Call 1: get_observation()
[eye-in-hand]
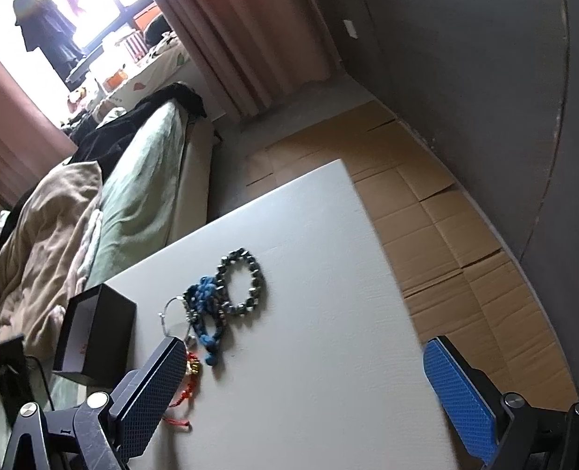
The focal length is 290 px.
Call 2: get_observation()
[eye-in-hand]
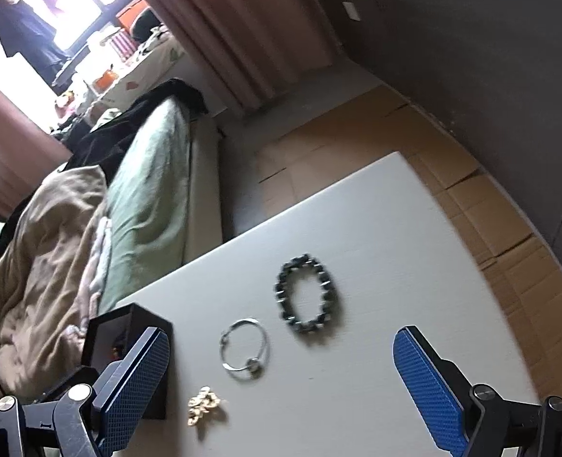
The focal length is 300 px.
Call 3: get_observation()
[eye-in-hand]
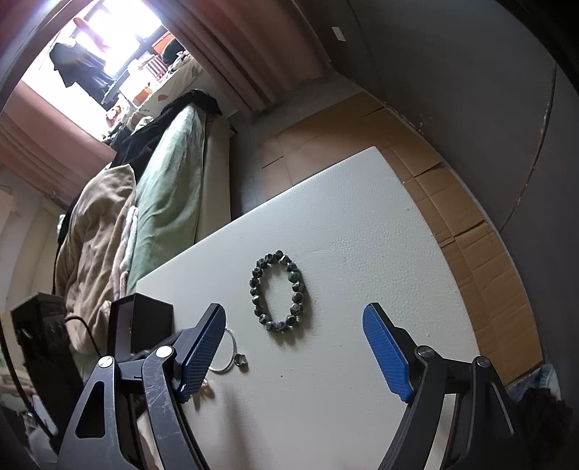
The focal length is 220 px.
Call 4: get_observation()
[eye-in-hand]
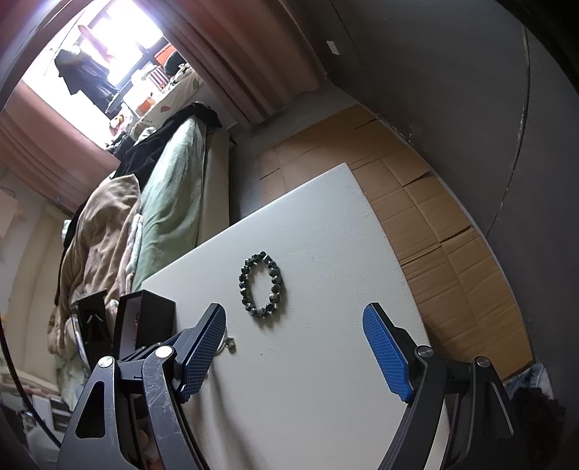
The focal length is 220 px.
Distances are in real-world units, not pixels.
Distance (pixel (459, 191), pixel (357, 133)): 565 millimeters
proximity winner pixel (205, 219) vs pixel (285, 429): Pixel (285, 429)
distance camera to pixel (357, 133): 913 millimeters
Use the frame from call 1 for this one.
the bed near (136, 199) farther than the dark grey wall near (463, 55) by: 240 millimeters
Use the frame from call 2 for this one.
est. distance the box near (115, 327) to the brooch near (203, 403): 164 millimeters
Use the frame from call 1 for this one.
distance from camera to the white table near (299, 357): 201 millimeters
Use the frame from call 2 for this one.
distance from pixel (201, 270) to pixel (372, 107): 1042 millimeters
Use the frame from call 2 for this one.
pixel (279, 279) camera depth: 266 millimeters
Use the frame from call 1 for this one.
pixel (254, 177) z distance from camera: 1220 millimeters
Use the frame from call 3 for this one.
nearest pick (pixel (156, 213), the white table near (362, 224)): The white table near (362, 224)
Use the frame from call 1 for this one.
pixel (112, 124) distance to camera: 1022 millimeters
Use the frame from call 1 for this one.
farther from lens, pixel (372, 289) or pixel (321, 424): Pixel (372, 289)
